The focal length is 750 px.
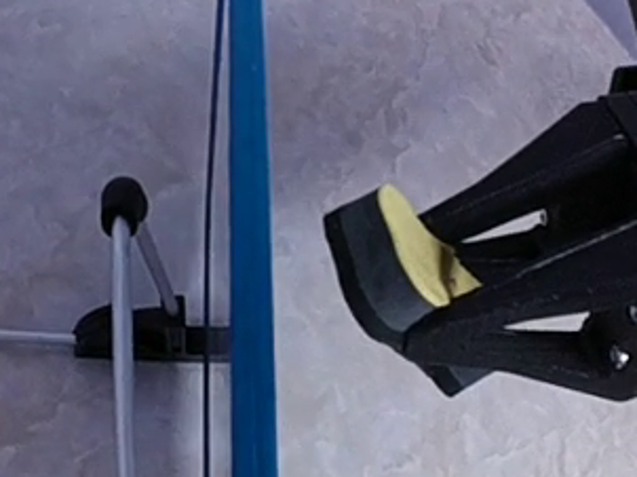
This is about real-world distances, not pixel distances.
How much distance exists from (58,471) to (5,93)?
0.598 feet

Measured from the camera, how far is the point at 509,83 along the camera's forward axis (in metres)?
0.509

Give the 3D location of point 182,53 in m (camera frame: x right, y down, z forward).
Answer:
(-0.074, -0.101, 0.394)

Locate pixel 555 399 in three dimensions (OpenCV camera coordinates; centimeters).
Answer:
(13.5, 9.1, 40.2)

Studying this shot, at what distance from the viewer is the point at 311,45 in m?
0.439

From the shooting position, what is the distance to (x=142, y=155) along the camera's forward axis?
0.355m

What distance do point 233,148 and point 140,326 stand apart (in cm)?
21.6

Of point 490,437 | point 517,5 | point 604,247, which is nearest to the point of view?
point 604,247

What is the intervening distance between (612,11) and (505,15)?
0.684 feet

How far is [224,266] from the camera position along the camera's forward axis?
0.349 m

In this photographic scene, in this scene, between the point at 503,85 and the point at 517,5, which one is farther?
the point at 517,5

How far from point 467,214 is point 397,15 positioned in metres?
0.312

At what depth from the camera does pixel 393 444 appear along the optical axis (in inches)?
13.62

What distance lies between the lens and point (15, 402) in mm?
280

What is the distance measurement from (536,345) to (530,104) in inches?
13.31

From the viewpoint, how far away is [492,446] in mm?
370

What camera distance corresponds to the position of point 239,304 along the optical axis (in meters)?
0.100

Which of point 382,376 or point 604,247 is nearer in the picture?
point 604,247

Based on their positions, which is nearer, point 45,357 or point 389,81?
point 45,357

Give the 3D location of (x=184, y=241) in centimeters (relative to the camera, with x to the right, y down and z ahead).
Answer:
(-6.3, 0.2, 34.6)

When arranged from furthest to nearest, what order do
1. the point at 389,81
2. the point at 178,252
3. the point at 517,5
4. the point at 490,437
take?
1. the point at 517,5
2. the point at 389,81
3. the point at 490,437
4. the point at 178,252

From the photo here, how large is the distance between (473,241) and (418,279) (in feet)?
0.129

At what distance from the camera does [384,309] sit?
18.5 centimetres
